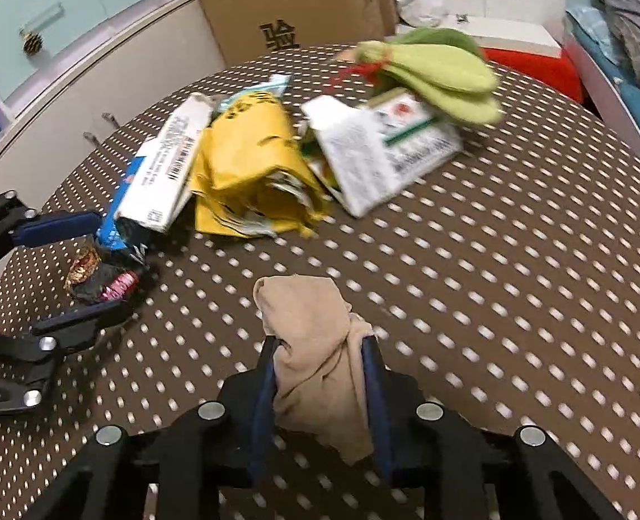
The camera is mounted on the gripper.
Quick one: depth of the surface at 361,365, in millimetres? The distance between the lens and the surface at 361,365 is 105 mm.
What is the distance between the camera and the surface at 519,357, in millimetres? The camera is separated from the surface at 519,357 by 114 mm.
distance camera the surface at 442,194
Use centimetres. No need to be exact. In camera coordinates, the surface at 442,194 has a depth of 17 cm.
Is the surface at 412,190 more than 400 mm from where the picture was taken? no
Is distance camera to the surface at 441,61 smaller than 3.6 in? no
